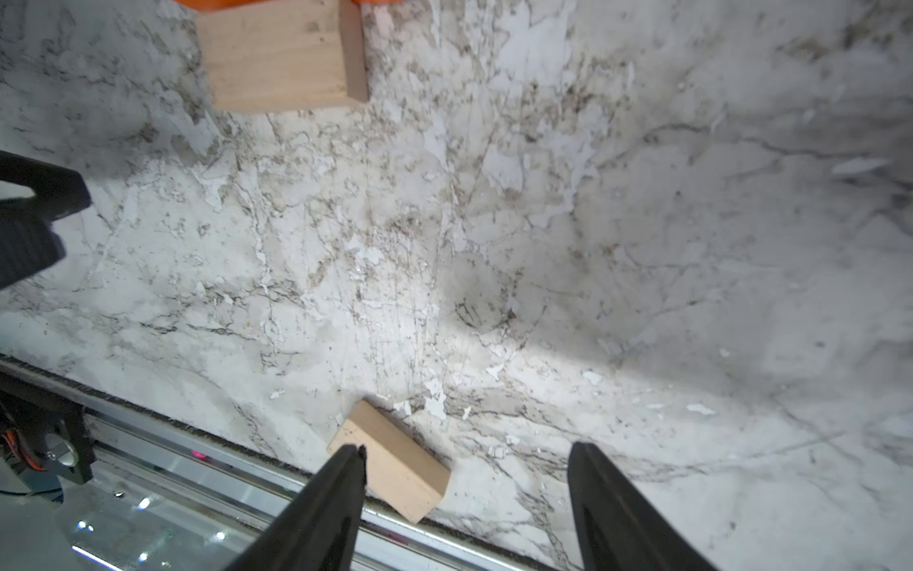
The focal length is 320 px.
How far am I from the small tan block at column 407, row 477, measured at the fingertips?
0.072 m.

